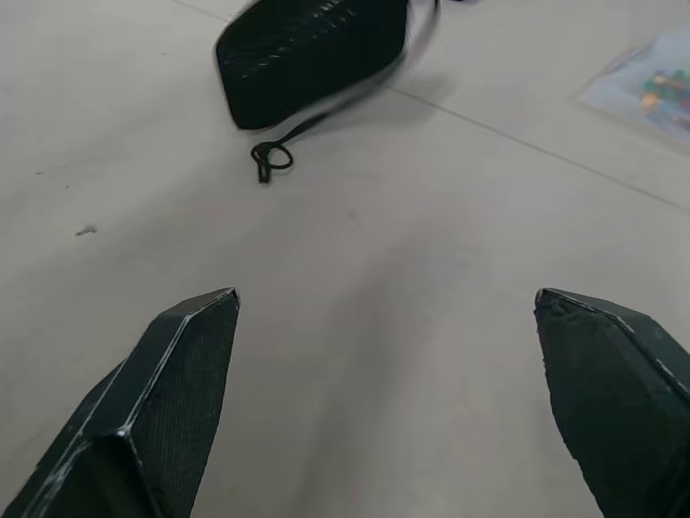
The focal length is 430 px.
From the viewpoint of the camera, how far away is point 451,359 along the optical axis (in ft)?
0.52

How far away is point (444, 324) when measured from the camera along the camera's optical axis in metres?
0.17

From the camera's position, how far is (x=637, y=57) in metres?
0.34

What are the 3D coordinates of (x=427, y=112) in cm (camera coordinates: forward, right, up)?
(27.8, 5.6, 9.6)

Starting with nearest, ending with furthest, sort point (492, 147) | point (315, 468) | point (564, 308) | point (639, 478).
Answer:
point (639, 478), point (564, 308), point (315, 468), point (492, 147)

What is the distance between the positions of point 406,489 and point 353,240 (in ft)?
0.36

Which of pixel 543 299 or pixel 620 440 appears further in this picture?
pixel 543 299

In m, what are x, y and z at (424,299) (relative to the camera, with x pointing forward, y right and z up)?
(0.179, 0.035, -0.017)

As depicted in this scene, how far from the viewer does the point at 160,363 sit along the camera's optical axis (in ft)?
0.21

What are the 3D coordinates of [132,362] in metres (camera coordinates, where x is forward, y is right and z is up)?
(0.066, -0.033, -0.016)

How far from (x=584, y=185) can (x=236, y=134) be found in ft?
0.67

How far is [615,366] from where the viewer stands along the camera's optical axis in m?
0.07

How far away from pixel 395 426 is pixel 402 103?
0.21 metres

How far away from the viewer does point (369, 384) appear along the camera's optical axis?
5.91 inches

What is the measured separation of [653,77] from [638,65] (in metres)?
0.02

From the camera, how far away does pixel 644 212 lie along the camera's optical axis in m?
0.23

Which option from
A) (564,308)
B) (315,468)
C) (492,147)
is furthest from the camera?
(492,147)

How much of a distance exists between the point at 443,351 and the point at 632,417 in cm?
9.6

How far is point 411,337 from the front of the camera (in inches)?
6.53

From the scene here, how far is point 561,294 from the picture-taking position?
0.298 feet

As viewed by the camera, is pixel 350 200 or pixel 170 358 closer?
pixel 170 358

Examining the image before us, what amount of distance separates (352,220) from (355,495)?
0.12 metres

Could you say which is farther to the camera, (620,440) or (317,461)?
(317,461)
